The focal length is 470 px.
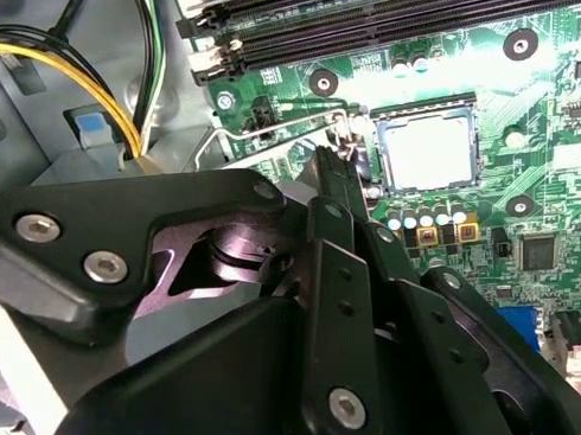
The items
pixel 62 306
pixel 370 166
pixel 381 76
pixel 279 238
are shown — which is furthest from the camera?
pixel 370 166

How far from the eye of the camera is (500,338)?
10.3 cm

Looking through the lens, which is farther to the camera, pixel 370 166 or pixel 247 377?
pixel 370 166

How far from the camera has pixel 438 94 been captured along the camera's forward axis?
187mm

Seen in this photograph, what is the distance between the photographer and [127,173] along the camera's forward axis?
207 mm

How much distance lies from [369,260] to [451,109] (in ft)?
0.325

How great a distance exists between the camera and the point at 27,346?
0.068 metres

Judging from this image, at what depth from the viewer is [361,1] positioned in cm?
16.8

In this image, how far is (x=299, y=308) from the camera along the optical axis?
0.290ft

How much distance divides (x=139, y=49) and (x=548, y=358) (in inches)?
10.04

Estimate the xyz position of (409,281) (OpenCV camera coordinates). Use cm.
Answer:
(2.8, 1.5, 11.2)

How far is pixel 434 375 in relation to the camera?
0.079 meters

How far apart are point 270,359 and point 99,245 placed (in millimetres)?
34

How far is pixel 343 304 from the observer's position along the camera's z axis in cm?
8.7

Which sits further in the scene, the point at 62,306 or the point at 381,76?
the point at 381,76

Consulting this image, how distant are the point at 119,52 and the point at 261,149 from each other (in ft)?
0.259

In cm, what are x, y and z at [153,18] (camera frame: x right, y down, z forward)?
(-5.4, -7.8, 18.1)
